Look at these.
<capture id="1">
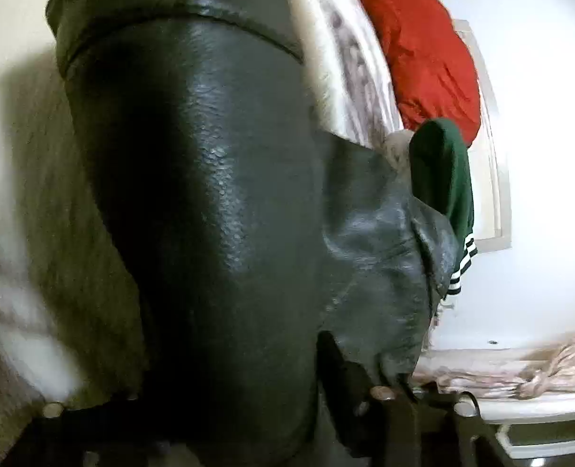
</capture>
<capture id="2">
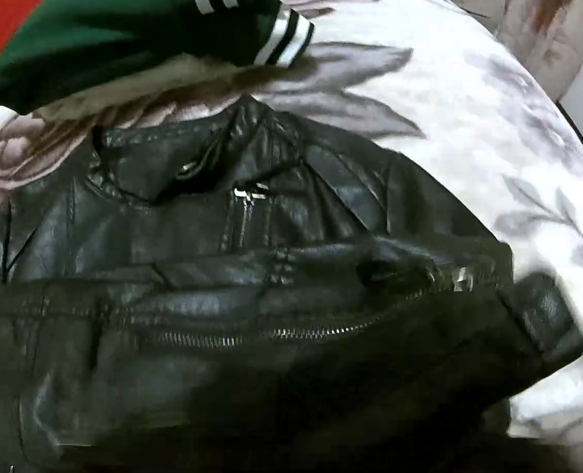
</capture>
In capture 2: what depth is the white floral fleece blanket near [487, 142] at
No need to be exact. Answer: Roughly 32 centimetres
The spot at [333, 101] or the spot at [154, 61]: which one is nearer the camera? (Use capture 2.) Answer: The spot at [154, 61]
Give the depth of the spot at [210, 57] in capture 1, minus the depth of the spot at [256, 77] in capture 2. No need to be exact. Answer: -26 centimetres
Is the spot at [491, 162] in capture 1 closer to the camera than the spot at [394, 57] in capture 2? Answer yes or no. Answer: No
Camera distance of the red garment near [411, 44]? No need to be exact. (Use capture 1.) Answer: Roughly 82 centimetres
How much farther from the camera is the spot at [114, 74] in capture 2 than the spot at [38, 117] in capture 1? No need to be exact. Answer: 18 centimetres
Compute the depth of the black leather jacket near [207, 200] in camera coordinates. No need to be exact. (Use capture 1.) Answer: Roughly 6 centimetres
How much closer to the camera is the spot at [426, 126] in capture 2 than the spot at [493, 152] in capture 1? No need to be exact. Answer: 101 centimetres
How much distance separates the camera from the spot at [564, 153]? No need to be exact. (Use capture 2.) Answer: Roughly 33 centimetres
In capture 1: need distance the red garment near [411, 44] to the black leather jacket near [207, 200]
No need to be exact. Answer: Roughly 114 centimetres
